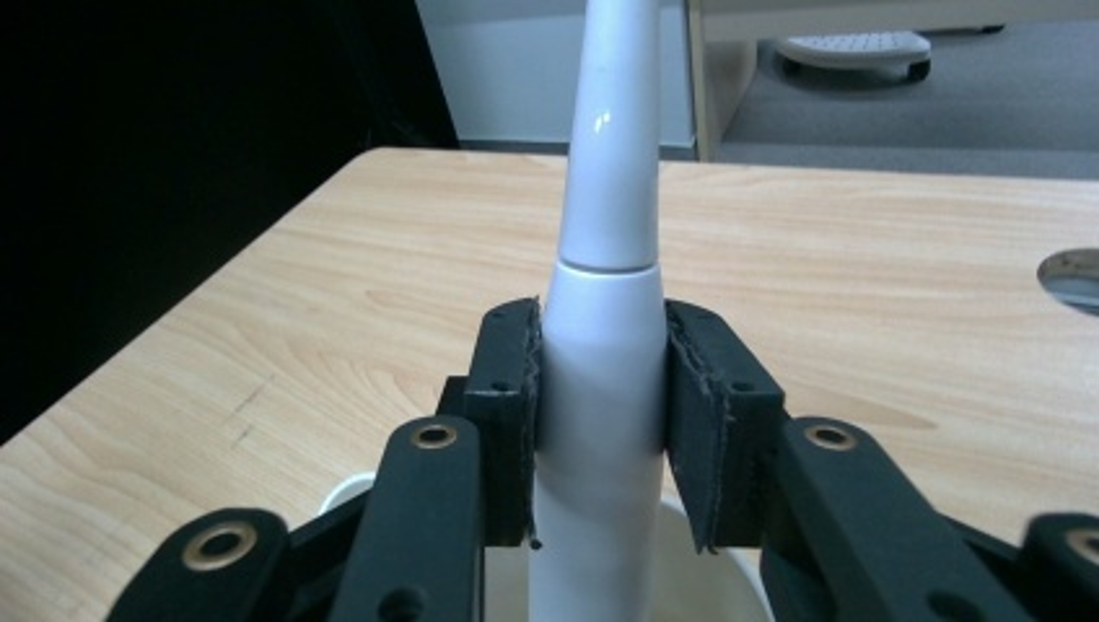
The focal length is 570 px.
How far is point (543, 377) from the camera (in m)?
0.092
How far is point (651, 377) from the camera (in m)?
0.090
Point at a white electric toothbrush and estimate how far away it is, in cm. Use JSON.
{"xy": [600, 434], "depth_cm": 9.0}
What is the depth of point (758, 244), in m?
0.330
